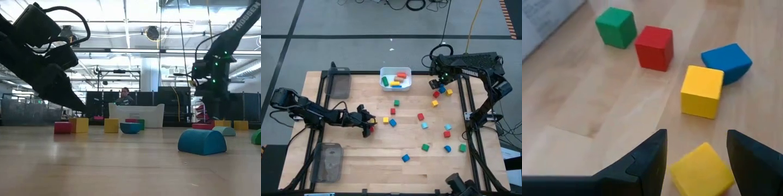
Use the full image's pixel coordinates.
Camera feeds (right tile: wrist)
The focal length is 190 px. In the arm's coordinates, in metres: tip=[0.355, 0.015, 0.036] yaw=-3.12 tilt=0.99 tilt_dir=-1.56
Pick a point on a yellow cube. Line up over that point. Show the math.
Yellow cube: pixel (700, 175)
Where the gripper would land: (695, 150)
Offset right in the image ≈ 0.003 m
Offset up in the image ≈ -0.016 m
Image right, in the arm's axes = (cos(yaw), sin(yaw)) = (cos(-3.12), sin(-3.12)) = (-1.000, -0.022)
Image up, in the arm's axes = (-sin(yaw), cos(yaw)) = (0.022, -1.000)
Move = offset right * image right + offset up * image up = 0.003 * (-1.000, -0.022) + (-0.016) * (0.022, -1.000) = (-0.003, 0.016) m
Goal = tip + move = (0.355, 0.015) + (-0.003, 0.016) = (0.352, 0.031) m
Length of the move = sqrt((-0.003)^2 + 0.016^2) = 0.016 m
Lined up before the move (within 0.02 m)? 0.016 < 0.02, so yes
